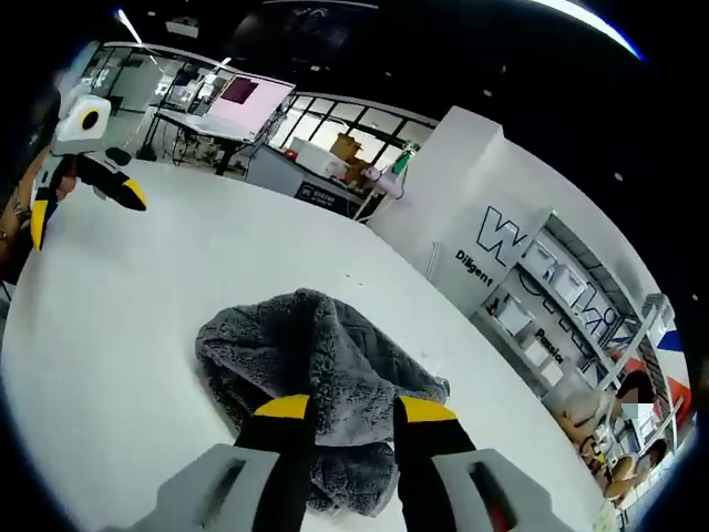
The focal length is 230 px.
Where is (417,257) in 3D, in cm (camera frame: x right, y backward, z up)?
(72.5, -265.2, 31.2)

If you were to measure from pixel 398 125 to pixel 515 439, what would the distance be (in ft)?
14.14

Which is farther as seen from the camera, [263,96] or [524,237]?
[524,237]

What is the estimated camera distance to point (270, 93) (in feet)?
1.87

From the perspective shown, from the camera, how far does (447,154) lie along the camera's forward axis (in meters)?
2.32

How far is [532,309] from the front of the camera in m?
2.00

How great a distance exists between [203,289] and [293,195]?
214.4 centimetres

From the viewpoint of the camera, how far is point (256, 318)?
0.15m

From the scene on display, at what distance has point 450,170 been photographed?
2.33 metres

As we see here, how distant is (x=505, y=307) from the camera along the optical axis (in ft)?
6.01

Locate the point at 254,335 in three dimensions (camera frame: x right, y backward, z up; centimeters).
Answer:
(-6.8, -14.7, -3.5)

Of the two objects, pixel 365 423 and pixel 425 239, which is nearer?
pixel 365 423

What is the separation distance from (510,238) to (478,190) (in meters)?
0.67

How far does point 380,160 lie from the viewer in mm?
3540

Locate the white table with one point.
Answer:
(133, 266)

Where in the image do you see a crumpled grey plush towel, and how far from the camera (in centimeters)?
[299,349], 14.2 centimeters

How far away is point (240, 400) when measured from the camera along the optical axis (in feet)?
0.48

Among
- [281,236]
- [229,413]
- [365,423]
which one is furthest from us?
[281,236]

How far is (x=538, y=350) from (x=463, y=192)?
6.052ft
